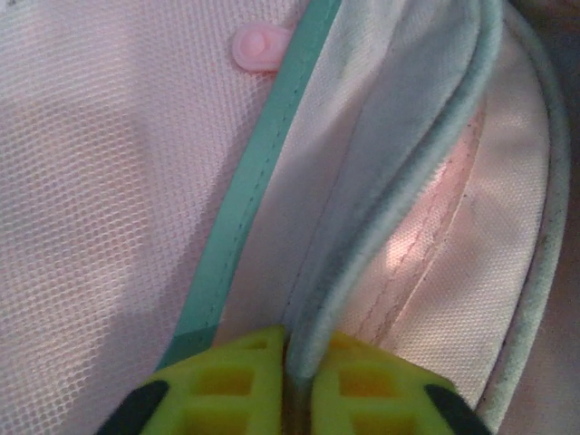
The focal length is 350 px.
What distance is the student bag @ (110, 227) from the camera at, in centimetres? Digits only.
9.0
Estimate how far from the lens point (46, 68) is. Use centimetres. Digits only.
9.0
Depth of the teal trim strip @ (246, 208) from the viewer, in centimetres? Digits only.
9.2
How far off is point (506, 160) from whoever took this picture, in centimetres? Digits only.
10.8
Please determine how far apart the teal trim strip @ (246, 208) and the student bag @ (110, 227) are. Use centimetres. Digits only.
3.5
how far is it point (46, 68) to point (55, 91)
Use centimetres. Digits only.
0.7
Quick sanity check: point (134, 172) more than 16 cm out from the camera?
Nope
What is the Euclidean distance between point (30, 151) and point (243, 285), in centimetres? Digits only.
6.3
